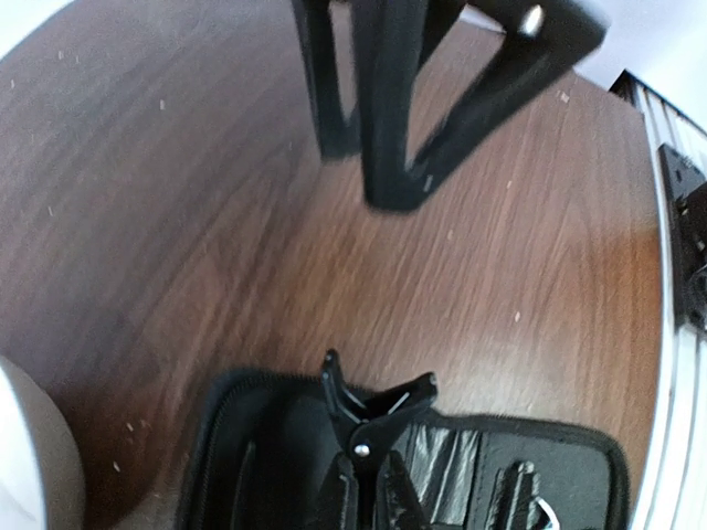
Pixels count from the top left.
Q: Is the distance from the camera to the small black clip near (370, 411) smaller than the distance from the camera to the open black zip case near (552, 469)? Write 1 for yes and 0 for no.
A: 1
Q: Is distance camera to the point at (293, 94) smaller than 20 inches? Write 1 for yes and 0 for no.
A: 1
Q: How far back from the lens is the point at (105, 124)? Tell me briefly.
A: The camera is 8.2 inches from the point at (105, 124).
